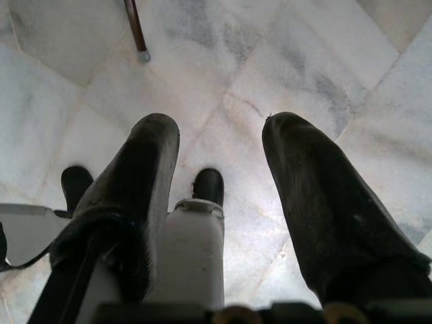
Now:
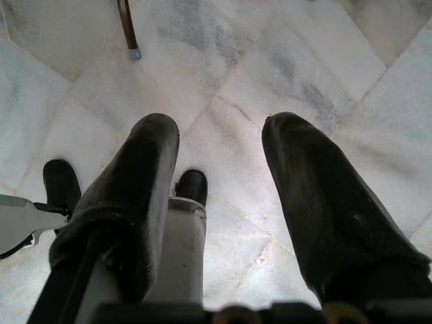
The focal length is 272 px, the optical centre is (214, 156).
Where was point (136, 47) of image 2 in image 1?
[144, 49]
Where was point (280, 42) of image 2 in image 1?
[289, 35]
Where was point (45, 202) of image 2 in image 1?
[65, 209]
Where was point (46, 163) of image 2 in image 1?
[64, 170]
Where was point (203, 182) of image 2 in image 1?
[219, 181]
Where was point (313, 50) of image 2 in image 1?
[323, 41]
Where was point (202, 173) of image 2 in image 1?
[218, 171]
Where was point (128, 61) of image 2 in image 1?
[138, 64]
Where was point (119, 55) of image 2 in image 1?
[128, 59]
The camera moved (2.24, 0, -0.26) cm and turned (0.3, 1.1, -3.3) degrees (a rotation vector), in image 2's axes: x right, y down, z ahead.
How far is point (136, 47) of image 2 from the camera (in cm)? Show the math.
Match in image 1: (144, 49)
Lens distortion: small
With the camera's turn undone = (144, 49) rotated by (-0.3, -1.1, 3.3) degrees = (145, 46)
Shift in x = 145 − 136 = 9 px, too small to triangulate
Estimated depth ≈ 59.9 cm
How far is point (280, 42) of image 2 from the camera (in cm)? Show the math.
Match in image 1: (289, 35)
Lens distortion: small
With the camera's turn undone = (289, 35) rotated by (-0.3, -1.1, 3.3) degrees = (290, 42)
Shift in x = 290 − 280 = 10 px
Pixels from centre = 290 − 214 = 76 px
Depth = (focal length × move right − pixels from centre × move ahead) ÷ shift = (272 × 2.24 − 76 × (-0.26)) ÷ 10 = (609.28 − (-19.76)) ÷ 10 = 629.04 ÷ 10 = 62.9 cm
